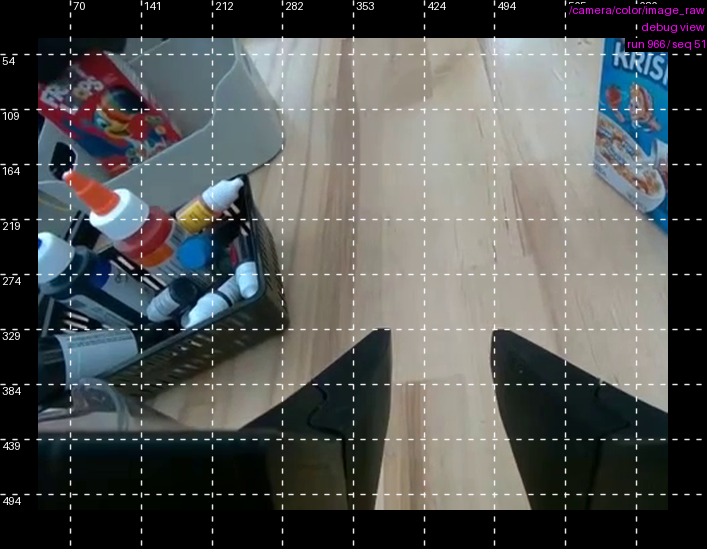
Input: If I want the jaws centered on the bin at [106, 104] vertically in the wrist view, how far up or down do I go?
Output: up: 7 cm
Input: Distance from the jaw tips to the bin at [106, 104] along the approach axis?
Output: 29 cm
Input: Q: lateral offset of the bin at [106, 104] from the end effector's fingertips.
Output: left: 27 cm
